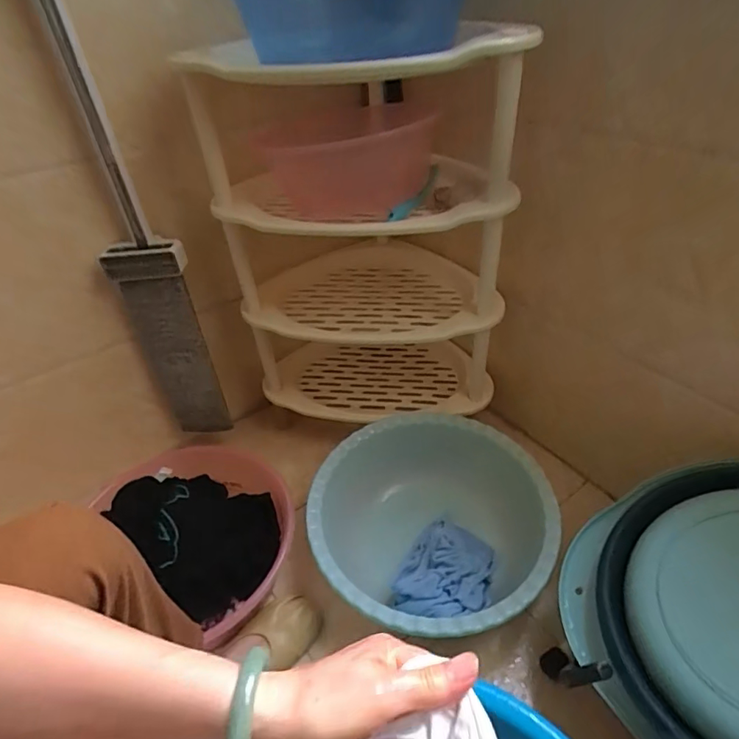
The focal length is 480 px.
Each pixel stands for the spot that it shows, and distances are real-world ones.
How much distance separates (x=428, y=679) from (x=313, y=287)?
2.561 ft

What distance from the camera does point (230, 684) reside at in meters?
0.269

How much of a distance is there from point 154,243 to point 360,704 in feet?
2.279

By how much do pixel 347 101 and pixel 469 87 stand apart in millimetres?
226

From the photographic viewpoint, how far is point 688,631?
0.513m

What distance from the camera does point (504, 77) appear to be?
59.0 cm

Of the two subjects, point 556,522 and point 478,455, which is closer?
point 556,522

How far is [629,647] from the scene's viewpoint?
0.535m

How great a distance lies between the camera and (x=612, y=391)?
85.1 centimetres

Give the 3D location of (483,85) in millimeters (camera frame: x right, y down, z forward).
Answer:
(199, -494, 837)

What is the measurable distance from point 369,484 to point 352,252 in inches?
18.41

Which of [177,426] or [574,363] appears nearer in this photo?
[574,363]

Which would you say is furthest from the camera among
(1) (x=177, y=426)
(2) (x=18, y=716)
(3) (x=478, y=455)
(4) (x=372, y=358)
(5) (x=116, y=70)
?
(4) (x=372, y=358)

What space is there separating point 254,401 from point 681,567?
0.811 m

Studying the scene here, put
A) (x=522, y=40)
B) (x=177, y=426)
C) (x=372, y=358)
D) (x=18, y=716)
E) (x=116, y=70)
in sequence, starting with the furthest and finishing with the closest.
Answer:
1. (x=372, y=358)
2. (x=177, y=426)
3. (x=116, y=70)
4. (x=522, y=40)
5. (x=18, y=716)

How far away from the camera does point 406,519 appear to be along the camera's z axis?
2.823 feet

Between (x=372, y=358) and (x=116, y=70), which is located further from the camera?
(x=372, y=358)

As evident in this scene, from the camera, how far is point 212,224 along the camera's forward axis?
80.9 cm

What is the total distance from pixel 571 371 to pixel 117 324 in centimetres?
81.3

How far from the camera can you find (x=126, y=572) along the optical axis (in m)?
0.385

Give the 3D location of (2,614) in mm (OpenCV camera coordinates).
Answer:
(-204, 137, 268)

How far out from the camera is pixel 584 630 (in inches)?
23.05

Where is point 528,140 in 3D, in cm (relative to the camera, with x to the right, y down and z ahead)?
(20.9, -30.2, 63.5)
